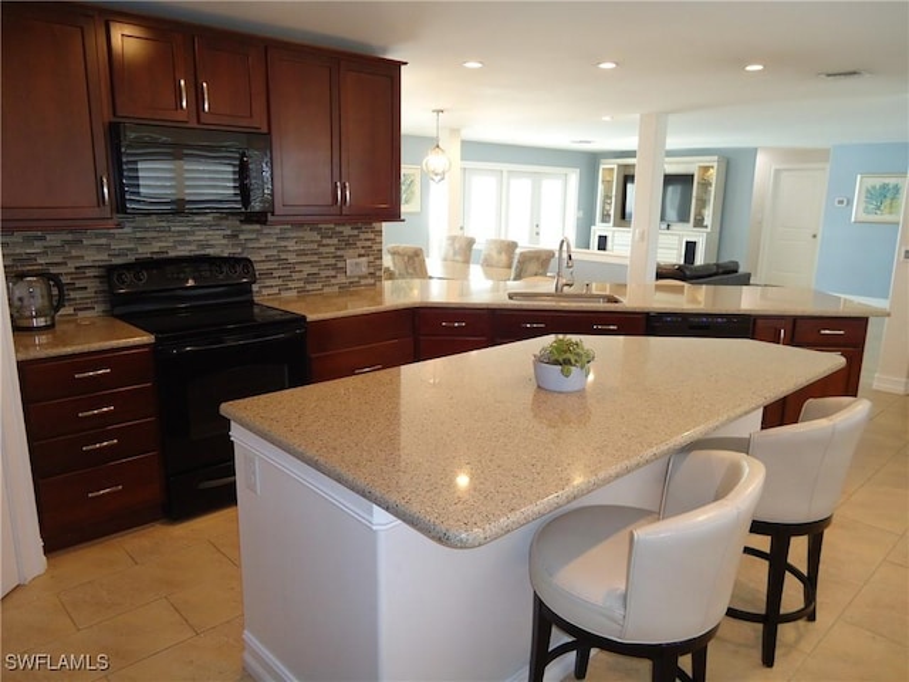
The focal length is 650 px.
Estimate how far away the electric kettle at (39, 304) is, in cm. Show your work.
Edge pixels: (35, 270), (35, 330)
Physical size ≈ 25.2 cm
Apparent size = 330 - 270 = 60 px
Depth = focal length * physical size / apparent size = 650 * 25.2 / 60 = 273.0 cm
